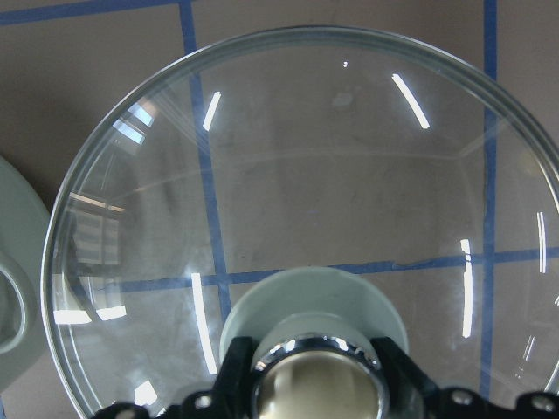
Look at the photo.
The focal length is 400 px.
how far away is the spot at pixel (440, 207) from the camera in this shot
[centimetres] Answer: The spot at pixel (440, 207) sits about 34.3 cm away.
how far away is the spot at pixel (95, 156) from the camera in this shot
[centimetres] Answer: The spot at pixel (95, 156) sits about 18.0 cm away.
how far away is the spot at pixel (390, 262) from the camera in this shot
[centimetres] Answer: The spot at pixel (390, 262) sits about 35.4 cm away.
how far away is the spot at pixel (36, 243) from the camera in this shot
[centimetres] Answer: The spot at pixel (36, 243) sits about 32.2 cm away.
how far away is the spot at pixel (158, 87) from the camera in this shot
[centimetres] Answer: The spot at pixel (158, 87) sits about 17.7 cm away.
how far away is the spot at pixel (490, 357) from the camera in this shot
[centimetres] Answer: The spot at pixel (490, 357) sits about 35.2 cm away.
